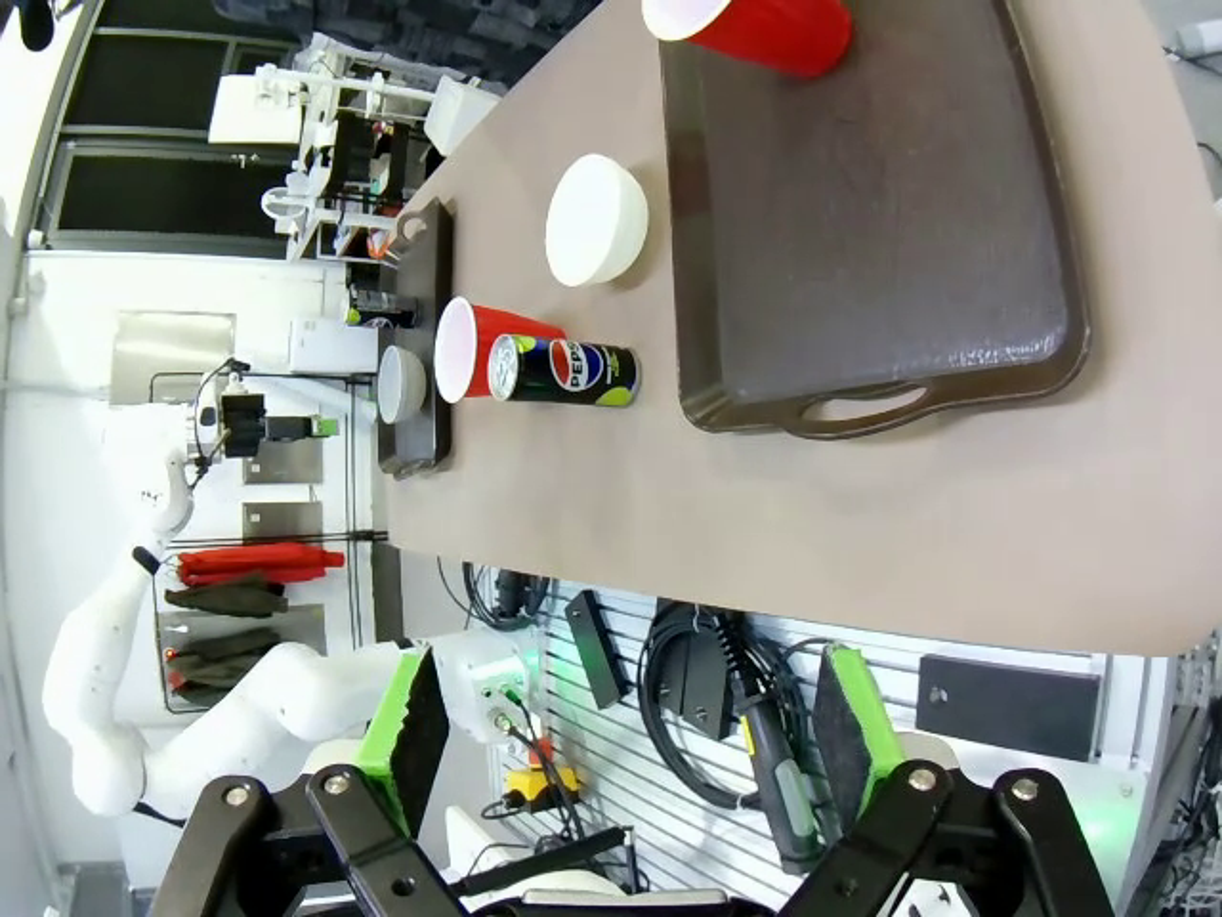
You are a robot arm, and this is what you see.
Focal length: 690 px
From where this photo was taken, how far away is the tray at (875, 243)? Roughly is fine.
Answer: 15 inches
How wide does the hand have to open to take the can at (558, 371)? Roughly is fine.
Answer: 2 inches
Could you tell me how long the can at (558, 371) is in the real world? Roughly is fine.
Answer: 5 inches
